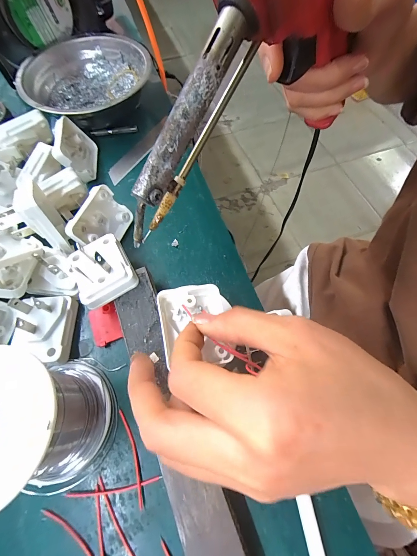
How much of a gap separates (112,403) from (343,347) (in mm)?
143

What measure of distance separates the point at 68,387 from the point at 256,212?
1057mm

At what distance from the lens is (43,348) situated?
0.558 feet

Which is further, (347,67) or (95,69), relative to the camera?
(95,69)

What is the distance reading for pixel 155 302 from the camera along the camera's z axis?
0.172 metres

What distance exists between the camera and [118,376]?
6.88 inches

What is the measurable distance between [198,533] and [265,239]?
103.8cm

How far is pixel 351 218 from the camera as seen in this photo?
1165mm

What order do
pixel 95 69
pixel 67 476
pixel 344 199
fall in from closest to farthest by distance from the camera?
pixel 67 476, pixel 95 69, pixel 344 199

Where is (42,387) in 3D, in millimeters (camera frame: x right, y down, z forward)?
(-73, 48, 114)

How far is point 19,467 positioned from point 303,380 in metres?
0.115

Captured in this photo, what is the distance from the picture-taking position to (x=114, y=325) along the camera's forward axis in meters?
0.187

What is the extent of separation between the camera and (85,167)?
9.60 inches

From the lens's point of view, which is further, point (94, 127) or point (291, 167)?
point (291, 167)

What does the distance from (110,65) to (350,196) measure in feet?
3.909

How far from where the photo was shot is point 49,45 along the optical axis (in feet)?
0.927

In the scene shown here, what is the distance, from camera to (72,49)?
0.290 metres

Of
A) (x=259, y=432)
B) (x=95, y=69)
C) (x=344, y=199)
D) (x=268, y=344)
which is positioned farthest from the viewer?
(x=344, y=199)

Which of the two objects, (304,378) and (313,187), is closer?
(304,378)

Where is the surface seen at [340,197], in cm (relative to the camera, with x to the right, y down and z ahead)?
(61.0, -37.0, 118.7)

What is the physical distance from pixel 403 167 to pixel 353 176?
0.795ft

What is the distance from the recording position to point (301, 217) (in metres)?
1.164

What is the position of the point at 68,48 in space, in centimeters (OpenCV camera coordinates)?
(-15.7, -25.7, 28.9)
